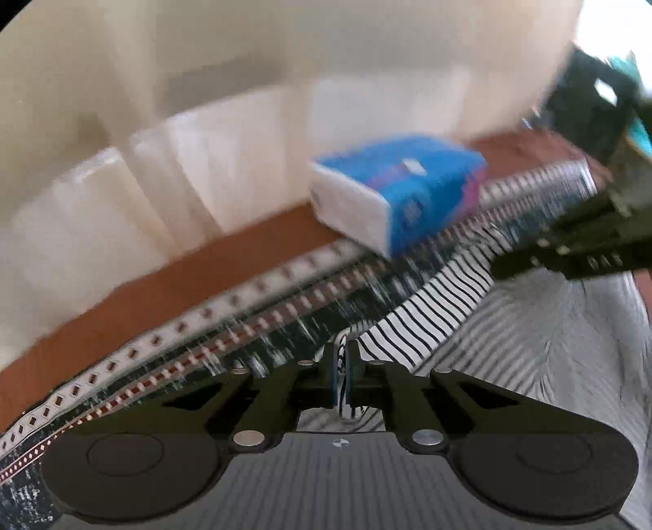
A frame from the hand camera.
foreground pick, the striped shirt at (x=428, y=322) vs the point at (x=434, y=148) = The striped shirt at (x=428, y=322)
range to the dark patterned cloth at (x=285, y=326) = 20.0 cm
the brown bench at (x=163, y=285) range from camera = 21.6 cm
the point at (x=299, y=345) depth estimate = 19.2 cm
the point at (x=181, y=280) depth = 22.0 cm
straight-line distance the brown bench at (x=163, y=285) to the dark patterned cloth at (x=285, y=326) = 11.0 cm
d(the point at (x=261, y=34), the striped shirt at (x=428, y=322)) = 22.6 cm
